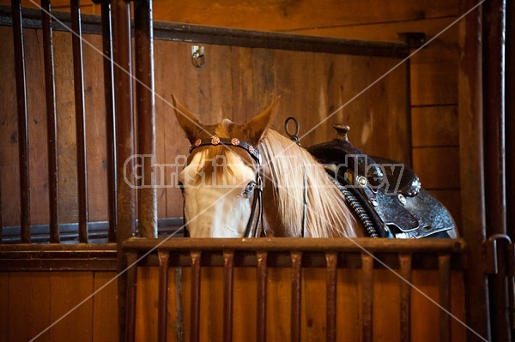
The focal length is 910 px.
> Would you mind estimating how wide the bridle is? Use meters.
~0.30 m
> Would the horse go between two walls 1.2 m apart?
Yes
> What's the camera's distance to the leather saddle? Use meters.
~3.79 m
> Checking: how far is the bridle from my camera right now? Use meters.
~3.28 m
